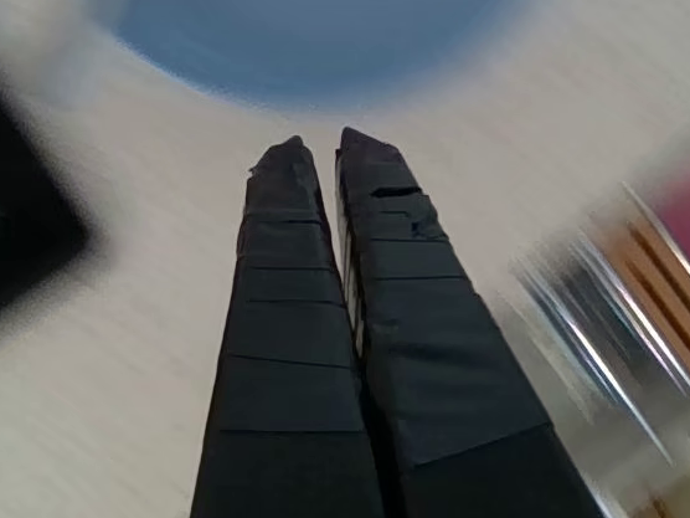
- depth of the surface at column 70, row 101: 12 inches
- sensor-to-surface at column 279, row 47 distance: 13 inches
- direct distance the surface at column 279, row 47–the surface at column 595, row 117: 5 inches
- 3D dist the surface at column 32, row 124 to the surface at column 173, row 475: 6 inches
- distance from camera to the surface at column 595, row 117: 13 inches
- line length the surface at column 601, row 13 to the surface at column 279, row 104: 6 inches
